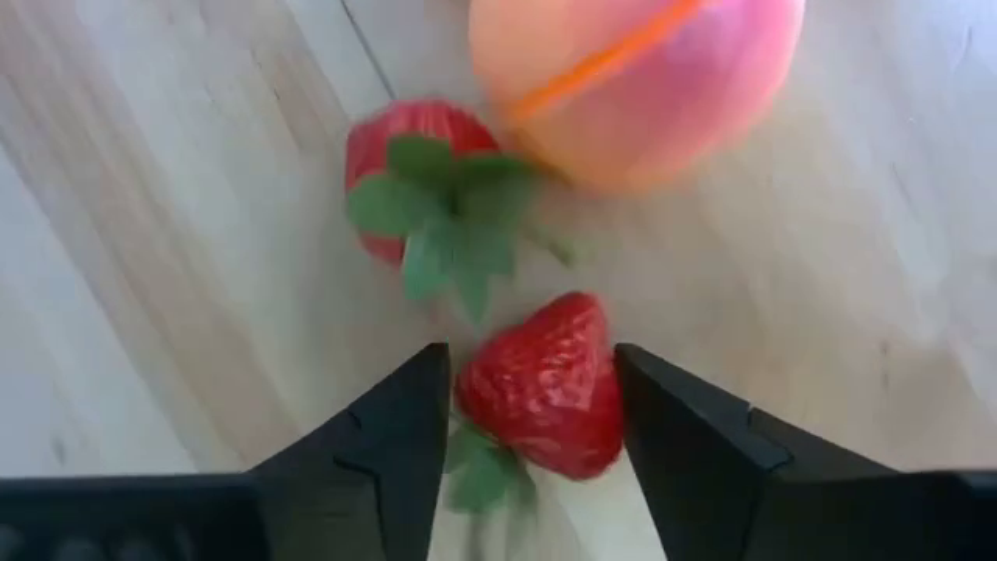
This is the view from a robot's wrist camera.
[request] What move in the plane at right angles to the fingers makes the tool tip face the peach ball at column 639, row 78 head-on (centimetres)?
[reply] Right 1.0 cm, up 5.7 cm.
